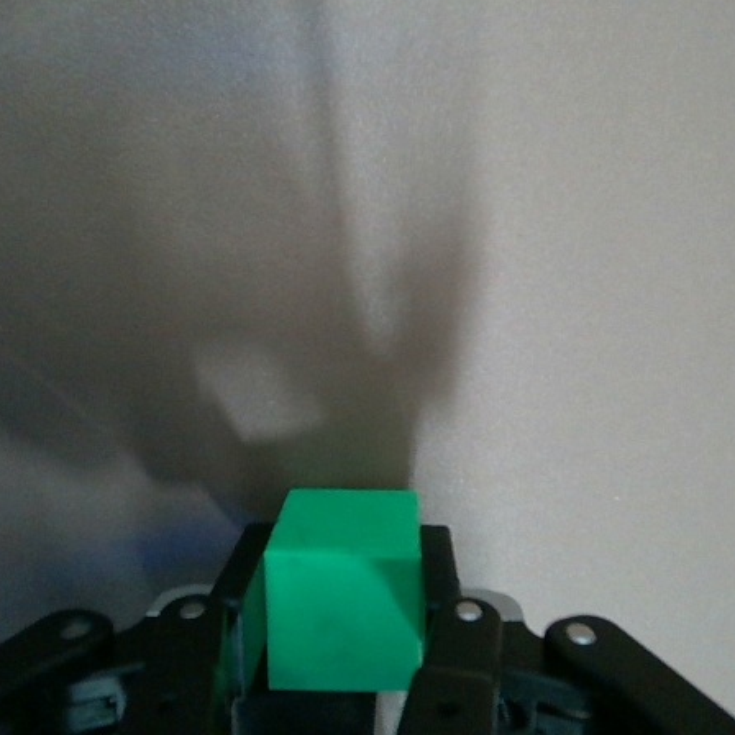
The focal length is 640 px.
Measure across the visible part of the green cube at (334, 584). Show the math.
Physical span ≈ 4.6 cm
Opposite edges: (334, 489), (334, 689)
Apparent span = 689 - 489 = 200 px
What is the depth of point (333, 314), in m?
0.15
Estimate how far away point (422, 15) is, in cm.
13.4
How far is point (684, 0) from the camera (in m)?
0.14
